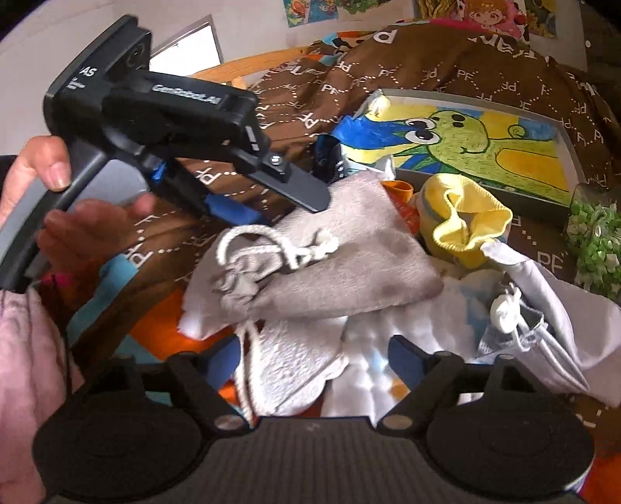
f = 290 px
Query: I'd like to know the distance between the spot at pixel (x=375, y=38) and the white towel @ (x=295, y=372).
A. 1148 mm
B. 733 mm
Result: B
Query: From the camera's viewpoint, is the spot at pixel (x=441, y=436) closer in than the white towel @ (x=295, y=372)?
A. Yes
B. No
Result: A
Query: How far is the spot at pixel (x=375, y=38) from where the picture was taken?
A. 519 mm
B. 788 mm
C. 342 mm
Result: A
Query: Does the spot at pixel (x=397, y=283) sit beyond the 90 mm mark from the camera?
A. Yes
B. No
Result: A
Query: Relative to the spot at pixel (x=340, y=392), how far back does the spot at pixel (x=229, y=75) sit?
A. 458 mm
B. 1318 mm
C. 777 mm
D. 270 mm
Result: A
